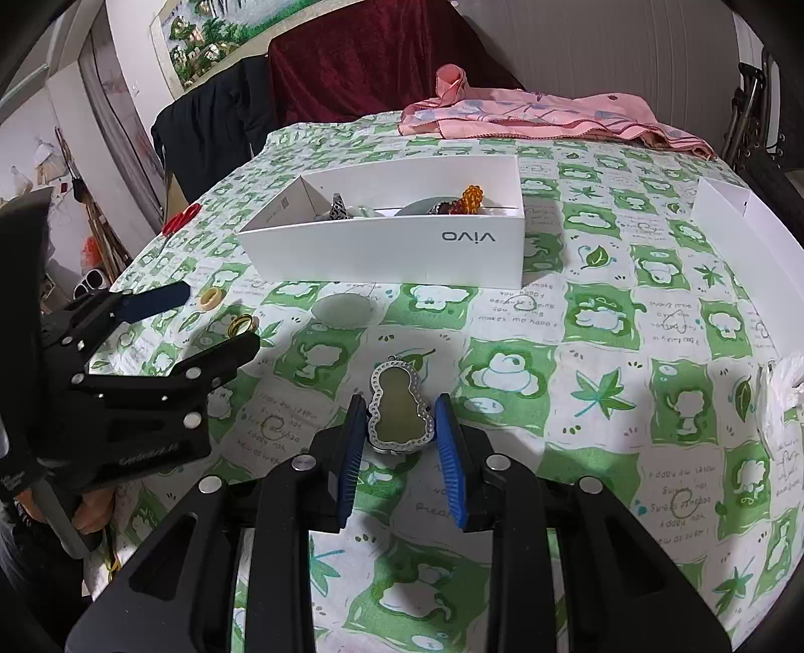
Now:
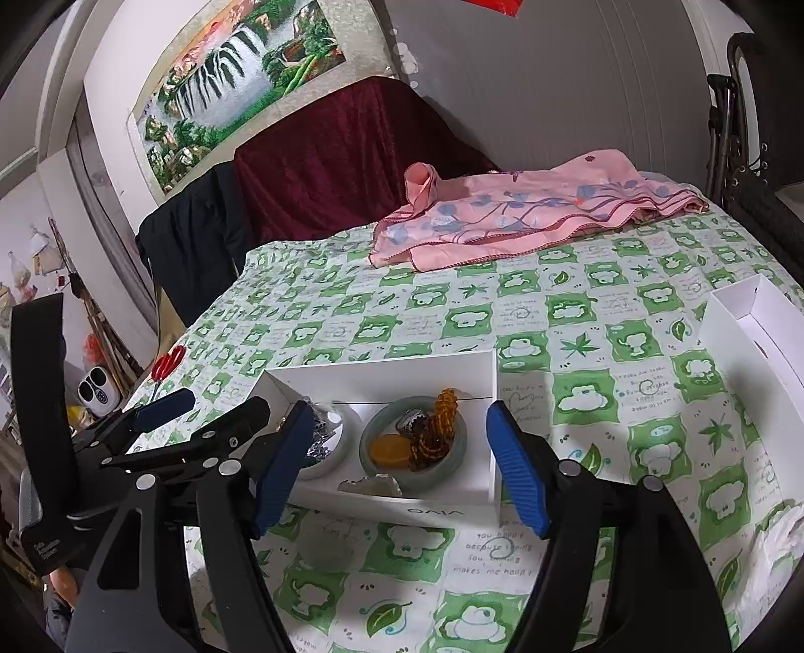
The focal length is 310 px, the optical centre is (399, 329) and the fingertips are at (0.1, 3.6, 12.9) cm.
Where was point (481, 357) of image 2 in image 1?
[505, 161]
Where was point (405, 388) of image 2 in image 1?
[431, 191]
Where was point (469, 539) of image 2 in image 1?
[493, 295]
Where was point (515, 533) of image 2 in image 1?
[537, 293]
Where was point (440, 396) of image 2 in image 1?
[467, 189]
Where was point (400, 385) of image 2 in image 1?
[427, 187]
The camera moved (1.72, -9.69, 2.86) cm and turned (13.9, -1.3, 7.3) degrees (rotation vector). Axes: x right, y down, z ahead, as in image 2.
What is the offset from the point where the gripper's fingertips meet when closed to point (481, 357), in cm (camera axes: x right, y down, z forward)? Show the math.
Match in image 1: (505, 161)
Lens distortion: too large to triangulate
Depth ≈ 17.9 cm
Right of the camera ≈ 4.9 cm
Down from the camera ≈ 1.7 cm
Offset = (right, down, depth) − fingertips = (4.9, 1.7, 17.9) − (0.1, 3.6, 12.9) = (4.8, -1.9, 5.0) cm
Would the fingertips close on that exact spot? no
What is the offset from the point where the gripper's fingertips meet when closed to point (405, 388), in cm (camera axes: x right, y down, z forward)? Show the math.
Match in image 1: (431, 191)
Lens distortion: too large to triangulate
Depth ≈ 21.0 cm
Right of the camera = (x − centre x) × depth / focal length = (405 − 399) × 21.0 / 310 = 0.4 cm
Down from the camera = (y − centre y) × depth / focal length = (388 − 329) × 21.0 / 310 = 4.0 cm
Offset = (right, down, depth) − fingertips = (0.4, 4.0, 21.0) − (0.1, 3.6, 12.9) = (0.3, 0.4, 8.1) cm
Would the fingertips close on that exact spot? no
